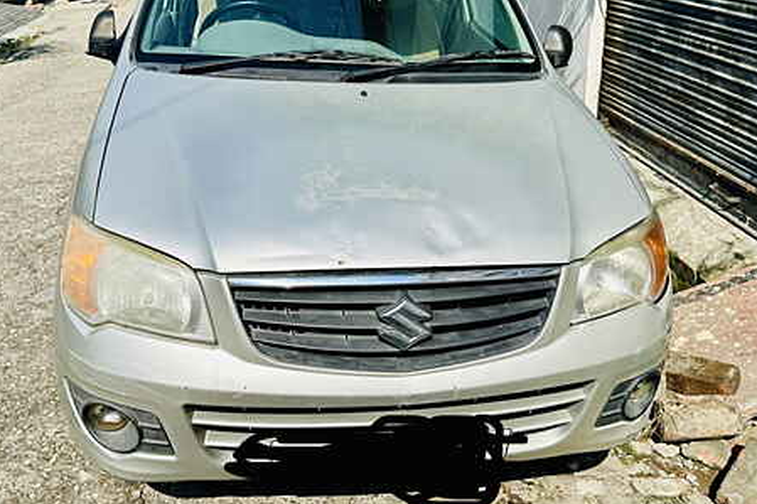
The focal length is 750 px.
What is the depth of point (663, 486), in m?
2.510
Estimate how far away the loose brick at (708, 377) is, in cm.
269.1
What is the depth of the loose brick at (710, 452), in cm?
260.7
